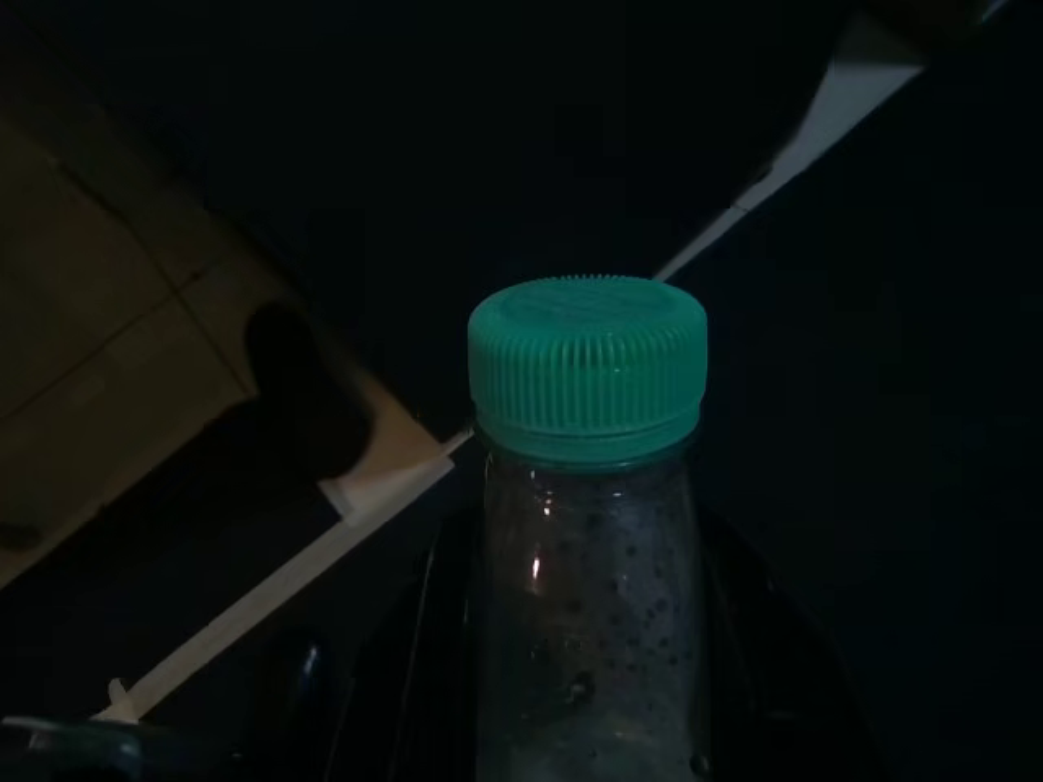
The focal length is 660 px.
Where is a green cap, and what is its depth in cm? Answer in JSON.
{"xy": [589, 367], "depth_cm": 6.8}
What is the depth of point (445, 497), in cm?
66.8
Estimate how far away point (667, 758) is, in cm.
7.9
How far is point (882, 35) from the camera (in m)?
0.813
